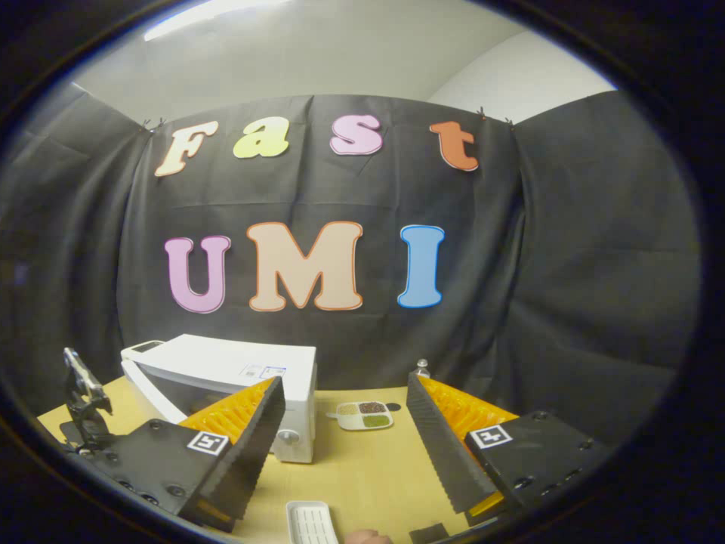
Give me the range from the camera to the surface at (x=247, y=296). Roughly is fine.
Answer: 76 cm
Estimate depth: the microwave oven at (x=235, y=366). Roughly is fine.
Answer: 44 cm
How distant is the surface at (x=419, y=144) from the microwave oven at (x=235, y=366)? Roughly is fine.
Answer: 106 cm
Tell me: the surface at (x=200, y=432) or the surface at (x=271, y=122), which is nearer the camera?
Answer: the surface at (x=200, y=432)
Give the depth of the surface at (x=419, y=144) relative to the camera. Roughly is fine.
Answer: 85 cm
Tell me how far into the scene the surface at (x=500, y=146) sits, measured from the camera. Roughly is fine.
Answer: 85 cm
Tell me how far into the scene the surface at (x=513, y=213) sits, measured from the camera. Roughly is fine.
Answer: 85 cm
How far do you reckon the surface at (x=466, y=191) is from the surface at (x=271, y=122)? Roughly is fine.
Answer: 86 cm
